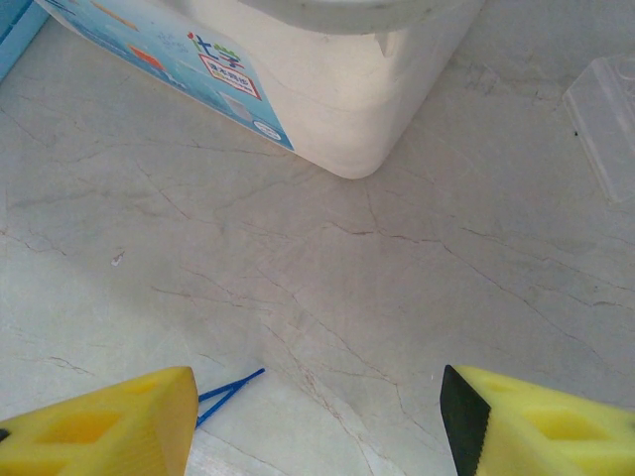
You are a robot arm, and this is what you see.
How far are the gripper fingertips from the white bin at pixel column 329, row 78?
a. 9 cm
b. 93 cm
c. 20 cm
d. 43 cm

a

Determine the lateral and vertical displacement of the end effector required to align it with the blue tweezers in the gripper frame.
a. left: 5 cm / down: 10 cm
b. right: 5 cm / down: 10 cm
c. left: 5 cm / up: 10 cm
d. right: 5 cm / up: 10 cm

a

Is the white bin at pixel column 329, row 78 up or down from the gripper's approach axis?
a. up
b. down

a

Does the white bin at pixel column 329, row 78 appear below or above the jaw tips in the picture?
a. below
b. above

b

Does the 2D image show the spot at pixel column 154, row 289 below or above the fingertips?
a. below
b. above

b

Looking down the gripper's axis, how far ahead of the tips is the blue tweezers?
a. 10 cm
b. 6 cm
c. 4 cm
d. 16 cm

a

